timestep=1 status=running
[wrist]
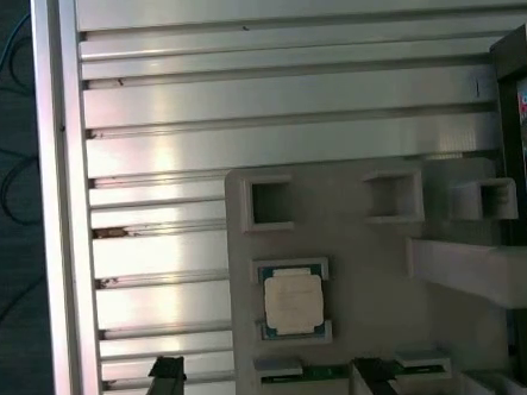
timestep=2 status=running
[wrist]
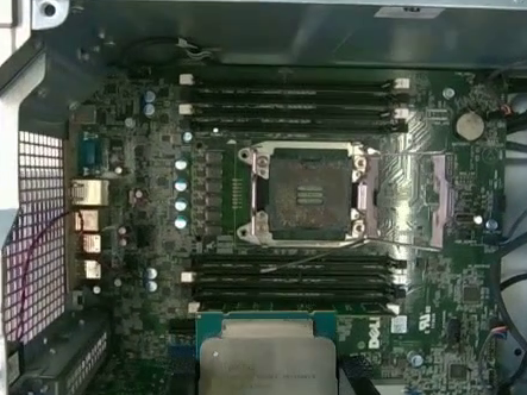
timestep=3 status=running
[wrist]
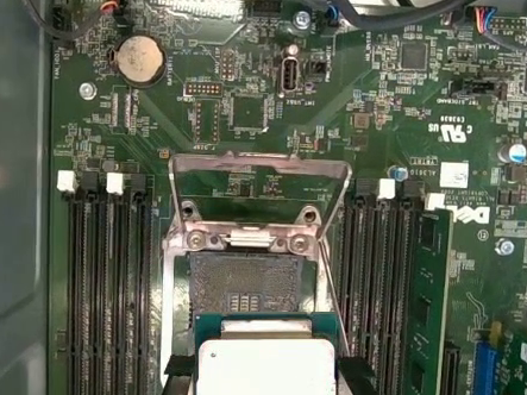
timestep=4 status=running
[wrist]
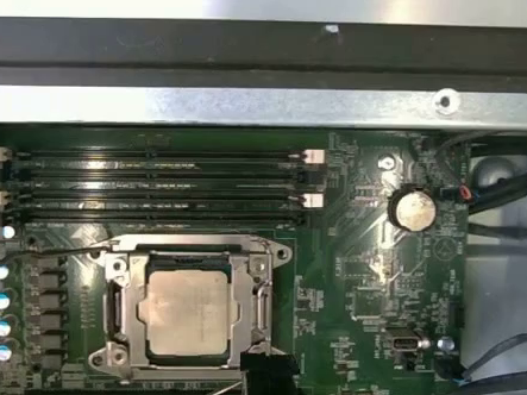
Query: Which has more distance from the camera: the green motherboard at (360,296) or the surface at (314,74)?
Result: the green motherboard at (360,296)
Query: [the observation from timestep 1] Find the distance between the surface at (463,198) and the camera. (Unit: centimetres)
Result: 35.8 cm
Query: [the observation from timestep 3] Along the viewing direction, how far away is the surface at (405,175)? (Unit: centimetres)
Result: 21.4 cm
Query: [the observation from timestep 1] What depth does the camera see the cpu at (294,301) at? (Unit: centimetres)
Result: 35.3 cm
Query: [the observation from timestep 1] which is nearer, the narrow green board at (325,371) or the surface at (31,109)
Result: the narrow green board at (325,371)
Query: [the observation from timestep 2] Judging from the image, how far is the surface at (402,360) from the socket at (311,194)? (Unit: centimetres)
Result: 14.2 cm
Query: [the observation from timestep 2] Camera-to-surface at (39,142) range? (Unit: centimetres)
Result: 25.6 cm
